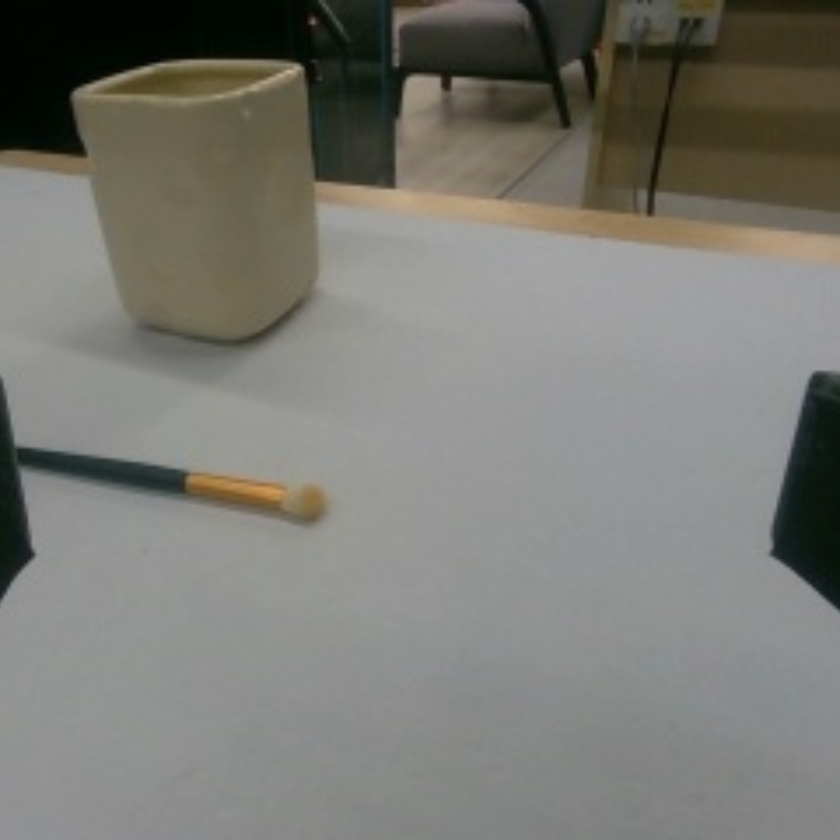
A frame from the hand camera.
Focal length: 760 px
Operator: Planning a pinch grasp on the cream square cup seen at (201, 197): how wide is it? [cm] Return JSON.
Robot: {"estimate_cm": 9.7}
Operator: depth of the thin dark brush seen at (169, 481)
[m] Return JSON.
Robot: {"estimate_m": 0.265}
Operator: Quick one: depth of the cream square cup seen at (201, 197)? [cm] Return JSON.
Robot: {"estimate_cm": 30.7}
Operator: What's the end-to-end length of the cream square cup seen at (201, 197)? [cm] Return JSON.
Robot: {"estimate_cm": 13.7}
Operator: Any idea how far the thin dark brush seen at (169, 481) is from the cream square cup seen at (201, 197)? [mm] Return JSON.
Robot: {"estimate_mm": 118}
